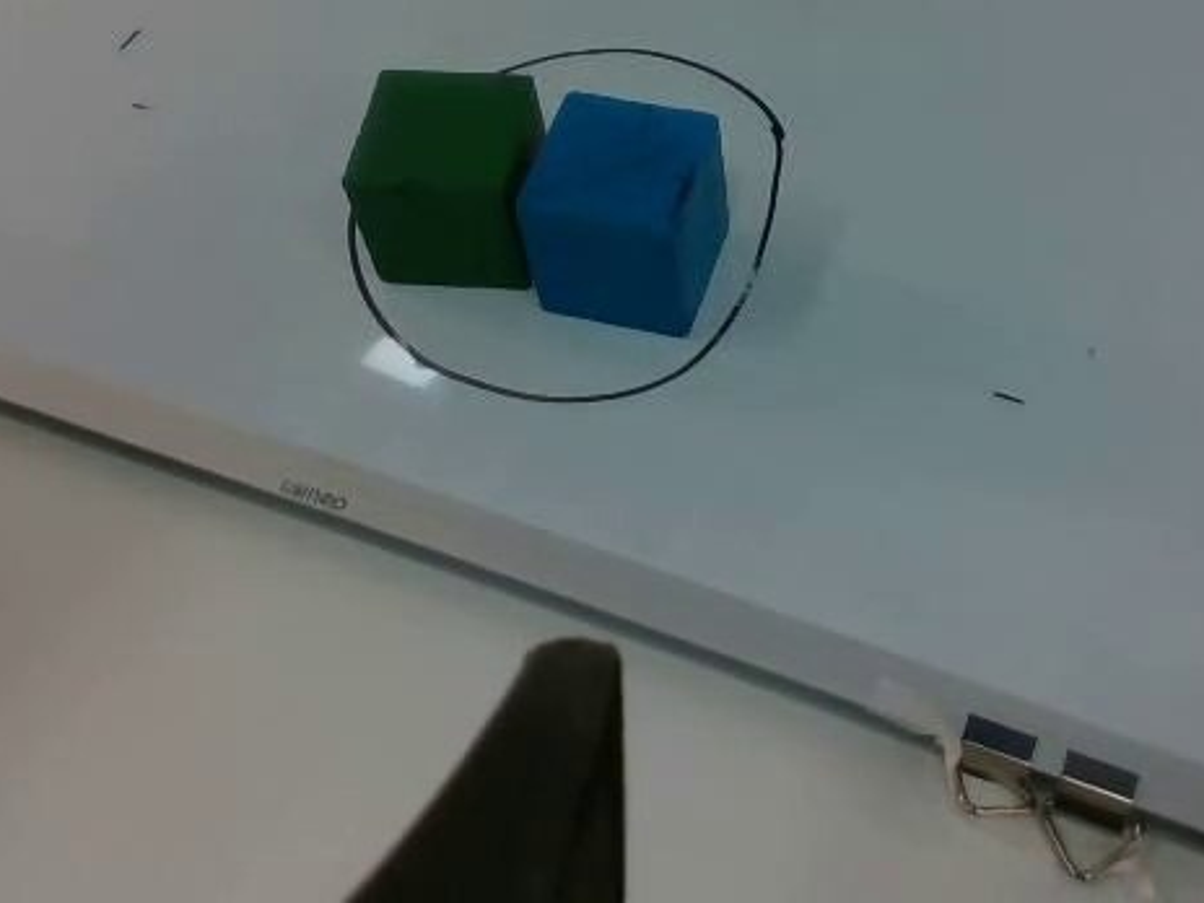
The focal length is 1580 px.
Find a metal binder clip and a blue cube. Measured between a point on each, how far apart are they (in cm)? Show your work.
Metal binder clip: pixel (1047, 805), depth ≈ 39.3 cm
Blue cube: pixel (626, 208), depth ≈ 45.4 cm
Offset across the image ≈ 18.6 cm
Depth offset = 45.4 − 39.3 = 6.1 cm
Total distance = √(offset across the image² + depth offset²) = √(18.6² + 6.1²) = 19.6 cm
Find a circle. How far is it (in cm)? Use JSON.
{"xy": [541, 390], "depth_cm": 48.3}
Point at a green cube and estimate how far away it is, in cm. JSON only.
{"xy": [447, 172], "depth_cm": 47.2}
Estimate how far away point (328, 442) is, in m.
0.477
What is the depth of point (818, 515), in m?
0.447
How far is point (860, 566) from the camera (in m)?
0.435
